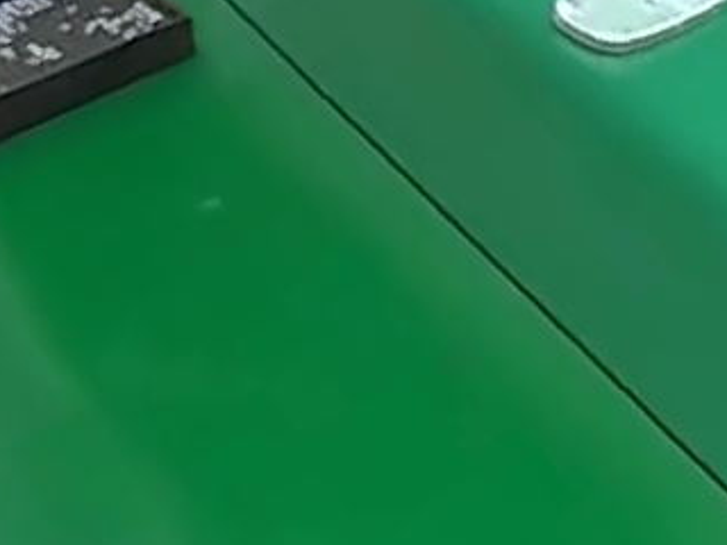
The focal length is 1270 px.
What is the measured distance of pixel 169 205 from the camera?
58.4cm

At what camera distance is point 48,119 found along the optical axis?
63.5 cm

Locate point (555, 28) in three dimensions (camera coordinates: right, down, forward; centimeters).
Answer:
(10.5, -13.3, 70.9)

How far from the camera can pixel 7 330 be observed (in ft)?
1.716

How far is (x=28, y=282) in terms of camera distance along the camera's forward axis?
539mm

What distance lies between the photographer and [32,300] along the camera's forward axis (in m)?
0.532

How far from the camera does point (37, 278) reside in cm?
54.1

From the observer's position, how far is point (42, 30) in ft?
2.230

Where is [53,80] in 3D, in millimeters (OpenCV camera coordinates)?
(-155, -95, 637)

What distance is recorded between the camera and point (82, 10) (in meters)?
0.690

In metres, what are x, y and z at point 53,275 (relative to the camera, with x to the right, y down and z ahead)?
(-0.133, 0.002, 0.542)

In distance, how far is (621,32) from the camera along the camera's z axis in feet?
2.331
